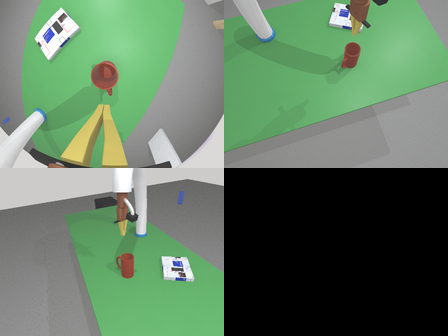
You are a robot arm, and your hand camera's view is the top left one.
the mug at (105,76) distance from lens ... 32.7 centimetres
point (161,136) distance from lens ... 112.8 centimetres
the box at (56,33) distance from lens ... 26.0 centimetres
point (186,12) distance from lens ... 71.3 centimetres
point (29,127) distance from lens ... 25.1 centimetres
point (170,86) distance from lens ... 103.7 centimetres
